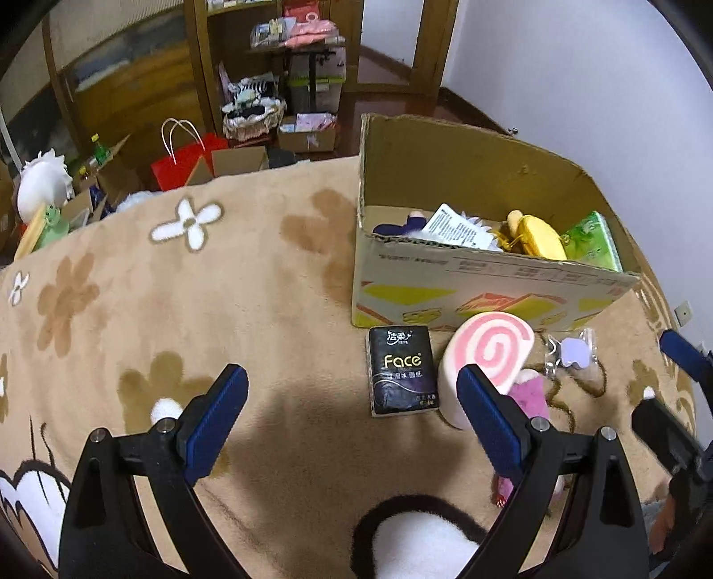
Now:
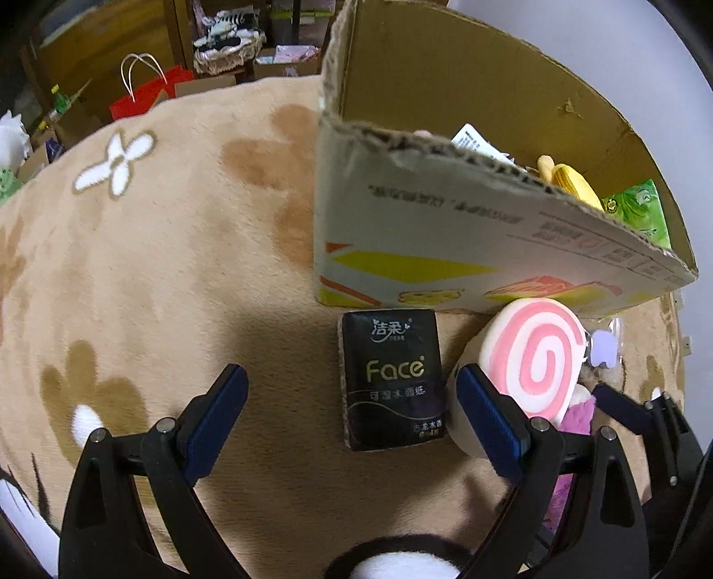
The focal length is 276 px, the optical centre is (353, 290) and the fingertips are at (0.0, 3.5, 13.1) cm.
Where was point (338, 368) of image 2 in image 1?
[367, 364]
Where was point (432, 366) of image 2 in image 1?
[426, 359]
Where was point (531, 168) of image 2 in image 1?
[501, 222]
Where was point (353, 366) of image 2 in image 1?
[375, 359]
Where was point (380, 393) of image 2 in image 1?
[393, 374]
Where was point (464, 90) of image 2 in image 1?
[443, 174]
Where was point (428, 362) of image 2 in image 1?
[424, 357]
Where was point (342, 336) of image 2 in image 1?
[369, 343]
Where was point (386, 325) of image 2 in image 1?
[396, 334]
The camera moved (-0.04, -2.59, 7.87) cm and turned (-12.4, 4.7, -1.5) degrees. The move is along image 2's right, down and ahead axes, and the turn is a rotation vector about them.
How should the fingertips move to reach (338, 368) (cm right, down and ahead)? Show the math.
In image 1: (367, 364)
Lens distortion: small
Corrected for the turn = (367, 364) rotated by (12.4, -4.7, 1.5) degrees = (343, 303)
Disparity in y = 303 − 368 = -65 px
Pixels from centre = 303 − 290 = 13 px
Depth = (focal length × move down − pixels from centre × move ahead) / disparity = (276 × (-2.59) − 13 × 7.87) / (-65) = (-714.84 − 102.31) / (-65) = -817.15 / (-65) = 12.6 cm
Right of the camera = (x − centre x) × depth / focal length = (338 − 353) × 12.6 / 276 = -0.7 cm
Down from the camera = (y − centre y) × depth / focal length = (368 − 290) × 12.6 / 276 = 3.6 cm
From the fingertips = (right, down, depth) − fingertips = (-0.7, 3.6, 12.6) − (0.0, 3.5, 13.1) = (-0.7, 0.1, -0.5) cm
Between the fingers? yes
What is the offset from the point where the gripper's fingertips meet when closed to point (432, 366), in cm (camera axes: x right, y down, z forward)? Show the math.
In image 1: (426, 359)
Lens distortion: small
Corrected for the turn = (426, 359) rotated by (12.4, -4.7, 1.5) degrees = (399, 299)
Disparity in y = 299 − 366 = -67 px
Pixels from centre = 299 − 290 = 9 px
Depth = (focal length × move down − pixels from centre × move ahead) / disparity = (276 × (-2.59) − 9 × 7.87) / (-67) = (-714.84 − 70.83) / (-67) = -785.67 / (-67) = 11.7 cm
Right of the camera ≈ 3.5 cm
Down from the camera ≈ 3.4 cm
From the fingertips = (right, down, depth) − fingertips = (3.5, 3.4, 11.7) − (0.0, 3.5, 13.1) = (3.5, -0.1, -1.4) cm
Between the fingers? maybe
